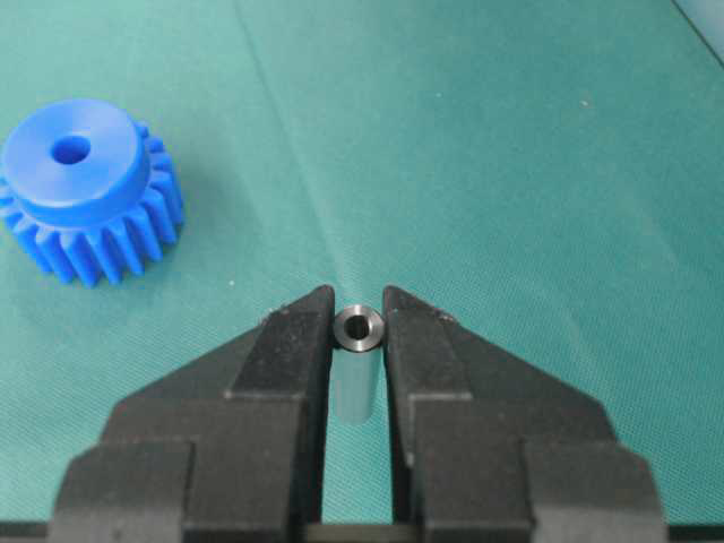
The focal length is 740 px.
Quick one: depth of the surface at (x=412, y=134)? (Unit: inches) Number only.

12.9

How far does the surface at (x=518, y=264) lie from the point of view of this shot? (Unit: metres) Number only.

0.296

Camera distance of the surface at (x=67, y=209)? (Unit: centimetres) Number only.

25.3

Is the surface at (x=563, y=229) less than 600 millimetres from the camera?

yes

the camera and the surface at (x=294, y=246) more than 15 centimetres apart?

yes

